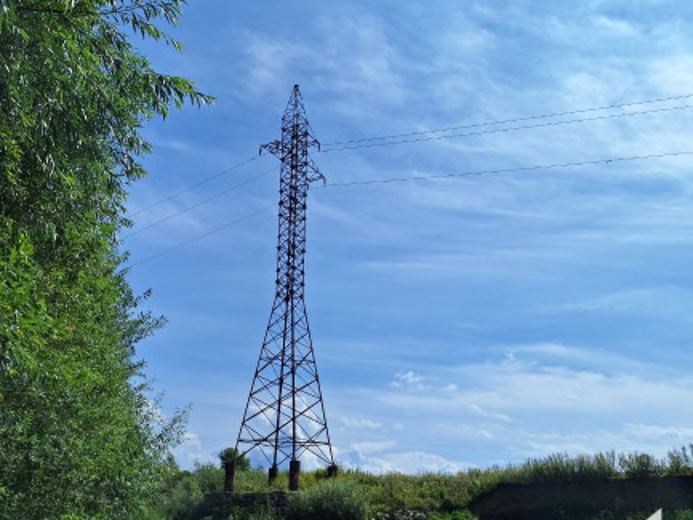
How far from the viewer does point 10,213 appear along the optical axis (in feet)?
26.2

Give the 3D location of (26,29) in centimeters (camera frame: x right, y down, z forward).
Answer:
(-273, -196, 683)

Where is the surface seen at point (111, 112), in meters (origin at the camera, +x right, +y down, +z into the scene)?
(-2.52, -1.58, 8.58)

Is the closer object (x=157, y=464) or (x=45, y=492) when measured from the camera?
(x=45, y=492)

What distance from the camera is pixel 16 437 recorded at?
10249 millimetres

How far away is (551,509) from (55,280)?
1099 inches

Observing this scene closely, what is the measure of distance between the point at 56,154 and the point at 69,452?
5104 mm

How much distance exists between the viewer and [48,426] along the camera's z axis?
1075cm

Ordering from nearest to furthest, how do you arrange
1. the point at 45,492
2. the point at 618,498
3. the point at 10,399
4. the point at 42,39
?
1. the point at 42,39
2. the point at 10,399
3. the point at 45,492
4. the point at 618,498

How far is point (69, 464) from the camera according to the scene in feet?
37.5

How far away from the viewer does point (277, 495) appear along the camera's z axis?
3780cm

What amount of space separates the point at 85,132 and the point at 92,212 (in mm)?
1281

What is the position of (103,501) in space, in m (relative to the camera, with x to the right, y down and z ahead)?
(-4.05, 4.02, 13.11)

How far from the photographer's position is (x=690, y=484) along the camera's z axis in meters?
29.7

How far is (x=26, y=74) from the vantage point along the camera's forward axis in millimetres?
7063

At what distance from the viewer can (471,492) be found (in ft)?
122

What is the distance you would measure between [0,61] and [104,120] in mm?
1894

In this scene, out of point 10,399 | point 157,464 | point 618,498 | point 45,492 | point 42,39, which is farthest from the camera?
point 618,498

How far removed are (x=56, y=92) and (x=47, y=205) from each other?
138cm

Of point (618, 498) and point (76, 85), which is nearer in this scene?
point (76, 85)

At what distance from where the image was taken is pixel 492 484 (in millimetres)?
36455

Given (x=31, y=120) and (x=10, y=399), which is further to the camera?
(x=10, y=399)

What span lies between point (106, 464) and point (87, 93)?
7370 mm
